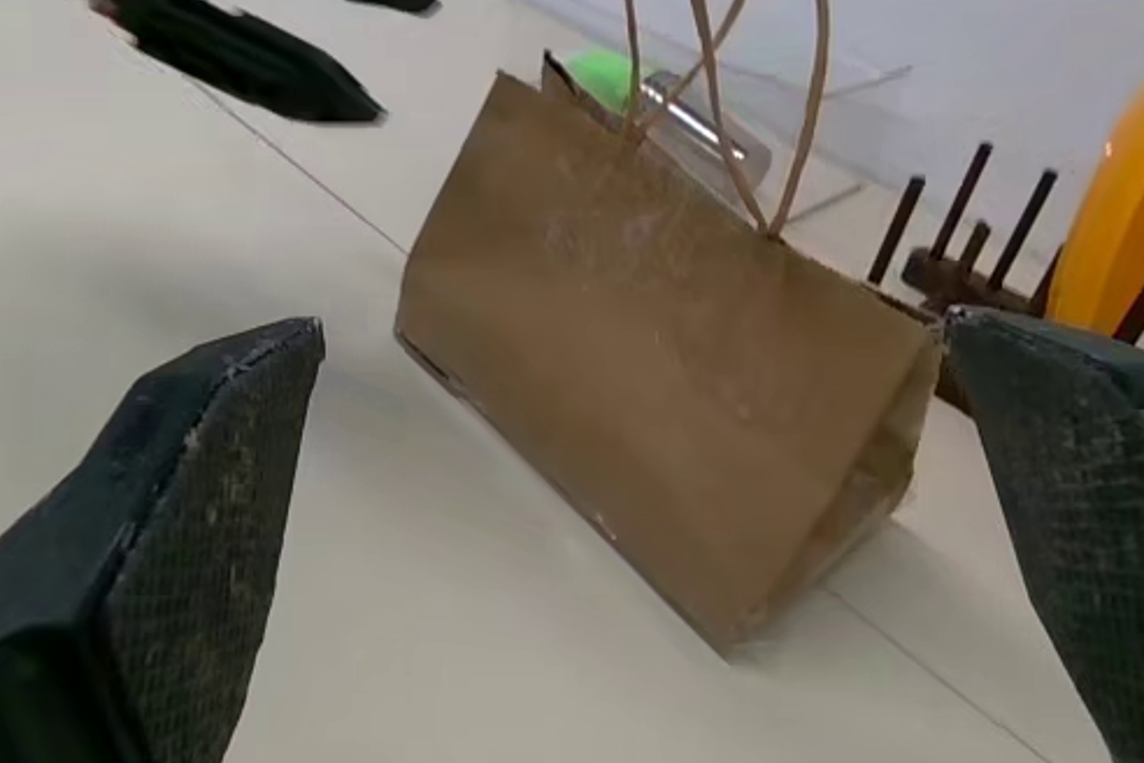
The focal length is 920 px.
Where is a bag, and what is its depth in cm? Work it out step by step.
Pixel: (673, 331)
Endpoints: (564, 91), (917, 436)
Apparent span = √((917 - 564)² + (436 - 91)²) = 494 px
Real span ≈ 16.8 cm
Distance from the camera = focal length × real span / apparent span = 920 × 16.8 / 494 = 31.3 cm
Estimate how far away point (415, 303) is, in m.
0.381
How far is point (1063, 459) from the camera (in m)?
0.080
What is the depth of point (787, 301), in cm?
28.0
